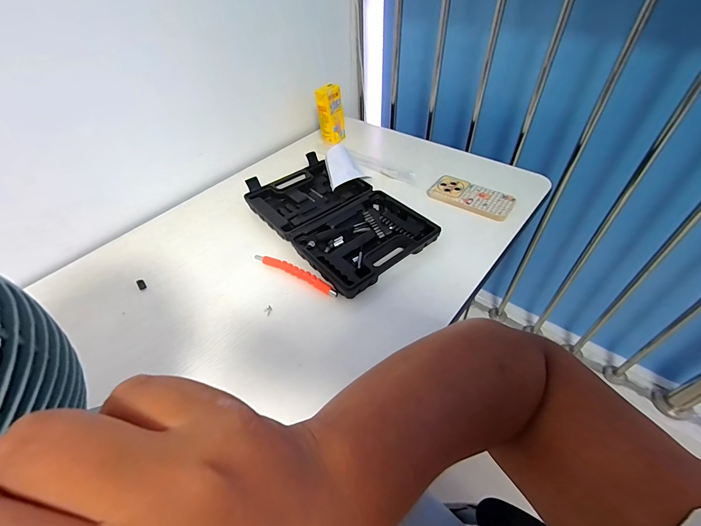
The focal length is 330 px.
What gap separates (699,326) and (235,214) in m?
1.202

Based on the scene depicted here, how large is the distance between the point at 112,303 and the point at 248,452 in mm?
549

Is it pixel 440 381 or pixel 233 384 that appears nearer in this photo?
pixel 440 381

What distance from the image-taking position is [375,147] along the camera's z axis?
1.054 meters

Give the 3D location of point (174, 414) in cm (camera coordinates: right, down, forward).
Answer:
(-5.3, 4.5, 9.8)

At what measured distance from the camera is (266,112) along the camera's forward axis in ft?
2.749

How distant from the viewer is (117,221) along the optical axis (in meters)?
0.649

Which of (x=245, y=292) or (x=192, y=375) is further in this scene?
(x=245, y=292)

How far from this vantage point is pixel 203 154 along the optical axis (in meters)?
0.748

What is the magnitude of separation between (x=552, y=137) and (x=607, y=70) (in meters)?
0.177

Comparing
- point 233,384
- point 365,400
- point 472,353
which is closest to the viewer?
point 365,400

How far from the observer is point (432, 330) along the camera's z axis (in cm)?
46.9

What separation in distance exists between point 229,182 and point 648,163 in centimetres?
90.5

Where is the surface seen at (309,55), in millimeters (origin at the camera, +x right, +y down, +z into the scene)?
(-108, -546, 861)

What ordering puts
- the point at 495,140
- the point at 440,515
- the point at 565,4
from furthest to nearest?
the point at 495,140, the point at 565,4, the point at 440,515

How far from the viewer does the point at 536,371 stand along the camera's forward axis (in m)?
0.221

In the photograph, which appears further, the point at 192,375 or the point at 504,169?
the point at 504,169

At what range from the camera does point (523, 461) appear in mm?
215

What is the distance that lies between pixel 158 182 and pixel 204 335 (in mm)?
409

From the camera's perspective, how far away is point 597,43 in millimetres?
654

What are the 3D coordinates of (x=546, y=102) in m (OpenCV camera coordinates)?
(0.468, -0.385, 0.782)

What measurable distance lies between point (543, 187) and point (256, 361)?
2.113 ft

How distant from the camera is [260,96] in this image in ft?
2.678
